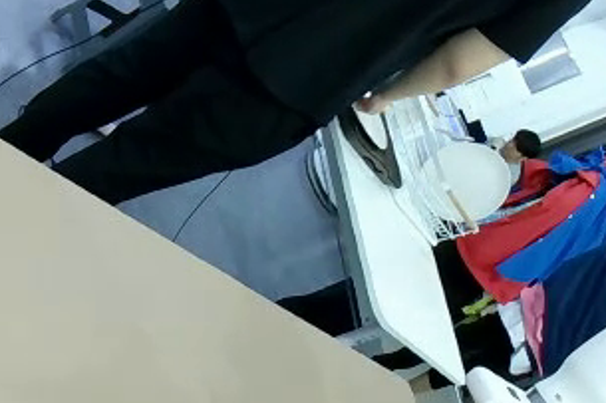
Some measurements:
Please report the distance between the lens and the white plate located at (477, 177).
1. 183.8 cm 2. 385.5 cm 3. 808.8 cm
1
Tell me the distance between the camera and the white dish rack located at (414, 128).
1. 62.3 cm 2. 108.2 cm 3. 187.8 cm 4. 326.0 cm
3
